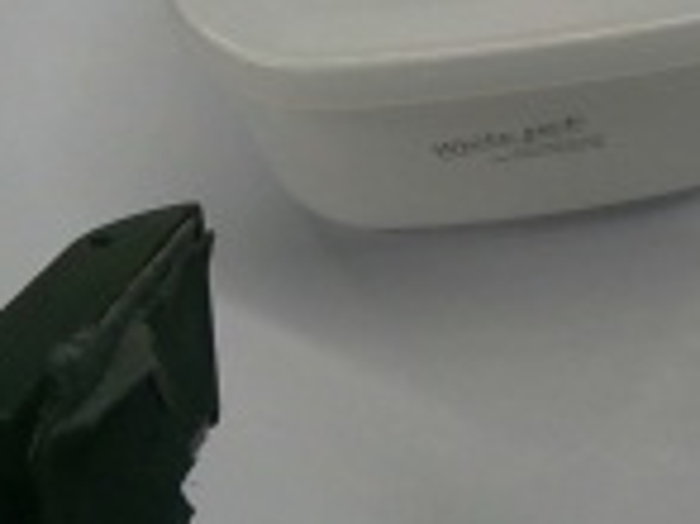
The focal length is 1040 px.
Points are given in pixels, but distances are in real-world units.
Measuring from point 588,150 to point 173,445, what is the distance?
0.348 ft

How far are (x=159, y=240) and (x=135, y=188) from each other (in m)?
0.138

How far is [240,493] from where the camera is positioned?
194mm

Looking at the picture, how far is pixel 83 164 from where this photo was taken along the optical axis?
23.3cm

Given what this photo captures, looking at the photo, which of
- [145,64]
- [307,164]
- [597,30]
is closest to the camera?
[597,30]

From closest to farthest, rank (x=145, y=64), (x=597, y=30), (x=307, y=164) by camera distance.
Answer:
1. (x=597, y=30)
2. (x=307, y=164)
3. (x=145, y=64)

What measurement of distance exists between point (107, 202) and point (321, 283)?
5.2 centimetres

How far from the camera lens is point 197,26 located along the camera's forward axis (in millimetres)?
159

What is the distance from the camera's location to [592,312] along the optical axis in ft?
0.639

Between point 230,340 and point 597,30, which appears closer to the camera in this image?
point 597,30

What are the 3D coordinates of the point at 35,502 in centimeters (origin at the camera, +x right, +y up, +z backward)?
(-2.0, -1.5, -7.0)

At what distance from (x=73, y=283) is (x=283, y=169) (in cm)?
10.5

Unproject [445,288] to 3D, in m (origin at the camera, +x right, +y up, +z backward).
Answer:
(0.019, -0.005, -0.203)

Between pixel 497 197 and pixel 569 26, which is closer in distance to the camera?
pixel 569 26

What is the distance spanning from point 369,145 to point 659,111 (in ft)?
0.158

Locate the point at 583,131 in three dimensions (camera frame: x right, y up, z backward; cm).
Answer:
(3.9, 2.2, -16.8)

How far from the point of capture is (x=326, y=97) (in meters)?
0.156

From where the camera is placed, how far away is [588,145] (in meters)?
0.172

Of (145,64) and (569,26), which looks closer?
(569,26)

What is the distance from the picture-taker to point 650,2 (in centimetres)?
14.6

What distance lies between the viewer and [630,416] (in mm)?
185

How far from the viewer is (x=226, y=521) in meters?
0.192
